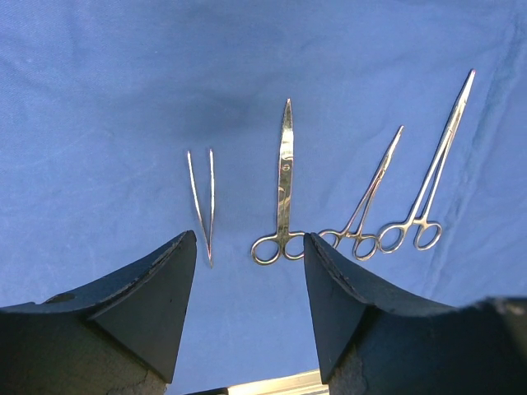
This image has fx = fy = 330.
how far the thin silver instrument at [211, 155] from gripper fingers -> 9.1 cm.
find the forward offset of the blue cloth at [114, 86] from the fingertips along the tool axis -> 8.9 cm.
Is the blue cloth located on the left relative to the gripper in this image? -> Yes.
